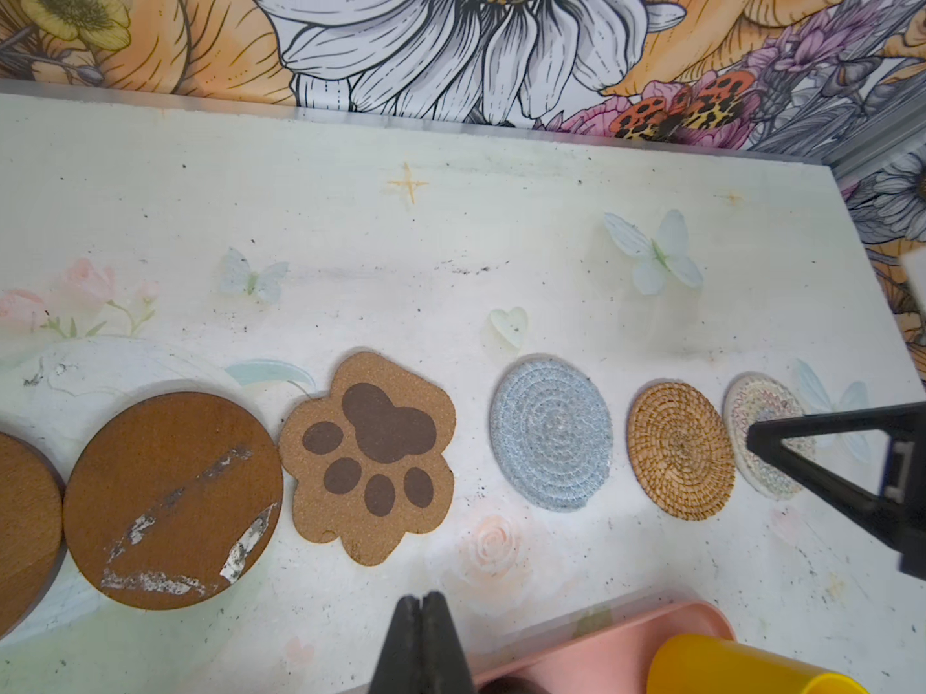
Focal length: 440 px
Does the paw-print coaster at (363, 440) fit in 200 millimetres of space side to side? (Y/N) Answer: Y
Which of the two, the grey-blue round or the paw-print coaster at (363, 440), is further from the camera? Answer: the grey-blue round
